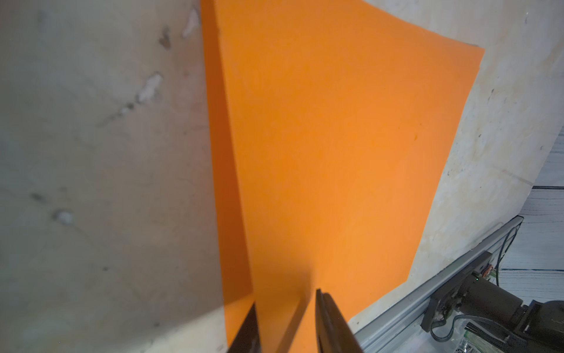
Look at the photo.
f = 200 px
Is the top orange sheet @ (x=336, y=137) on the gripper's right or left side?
right

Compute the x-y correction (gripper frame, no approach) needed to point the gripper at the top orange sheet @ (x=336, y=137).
right 2.2 cm and up 6.6 cm

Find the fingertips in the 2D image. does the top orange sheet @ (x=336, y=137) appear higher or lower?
higher

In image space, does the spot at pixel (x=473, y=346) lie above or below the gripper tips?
below

